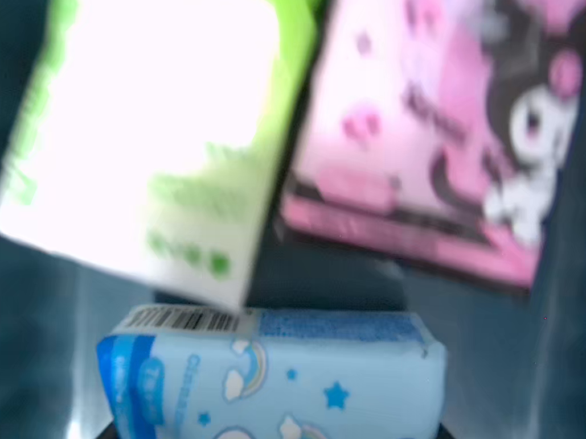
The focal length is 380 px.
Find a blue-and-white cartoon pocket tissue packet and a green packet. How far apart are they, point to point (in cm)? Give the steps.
Blue-and-white cartoon pocket tissue packet: at (276, 410), depth ≈ 7.5 cm
Green packet: at (135, 185), depth ≈ 7.3 cm
Gap across the image ≈ 4.9 cm
Depth gap = 7.5 − 7.3 = 0.2 cm
Straight-line distance = √(gap across the image² + depth gap²) = √(4.9² + 0.2²) = 4.9 cm
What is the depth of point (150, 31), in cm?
6.9
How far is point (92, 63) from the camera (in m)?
0.069
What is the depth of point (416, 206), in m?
0.071
